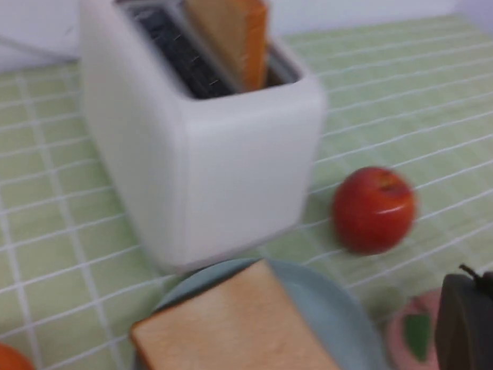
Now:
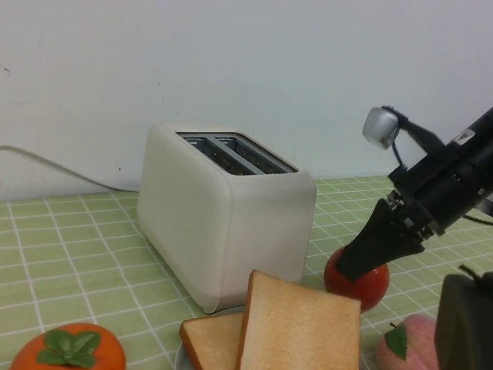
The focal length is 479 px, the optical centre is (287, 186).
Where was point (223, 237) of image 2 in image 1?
[182, 194]
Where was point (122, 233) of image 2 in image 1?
[69, 137]
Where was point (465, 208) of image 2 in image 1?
moved
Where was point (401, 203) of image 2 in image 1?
moved
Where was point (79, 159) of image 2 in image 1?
[8, 23]
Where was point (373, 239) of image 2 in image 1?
moved
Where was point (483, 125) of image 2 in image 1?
moved
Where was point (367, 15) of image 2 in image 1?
out of view
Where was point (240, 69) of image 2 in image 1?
out of view
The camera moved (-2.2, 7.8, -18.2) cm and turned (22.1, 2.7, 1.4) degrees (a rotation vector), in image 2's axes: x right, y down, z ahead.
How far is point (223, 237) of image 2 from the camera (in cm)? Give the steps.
Match in image 1: (182, 194)
Lens distortion: small
Corrected for the turn = (182, 194) rotated by (-22.1, -2.7, -1.4) degrees = (150, 395)
Disparity in y = 395 − 237 = 158 px
Pixels from centre = 395 − 186 = 209 px
Depth = (focal length × move down − pixels from centre × move ahead) ÷ disparity = (479 × 7.8 − 209 × (-18.2)) ÷ 158 = (3736.2 − (-3803.8)) ÷ 158 = 7540 ÷ 158 = 47.7 cm
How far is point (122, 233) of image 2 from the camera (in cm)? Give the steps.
Match in image 1: (69, 137)
Lens distortion: small
Corrected for the turn = (69, 137) rotated by (-22.1, -2.7, -1.4) degrees = (33, 333)
Disparity in y = 333 − 233 = 100 px
Pixels from centre = 333 − 186 = 147 px
Depth = (focal length × move down − pixels from centre × move ahead) ÷ disparity = (479 × 7.8 − 147 × (-18.2)) ÷ 100 = (3736.2 − (-2675.4)) ÷ 100 = 6411.6 ÷ 100 = 64.1 cm
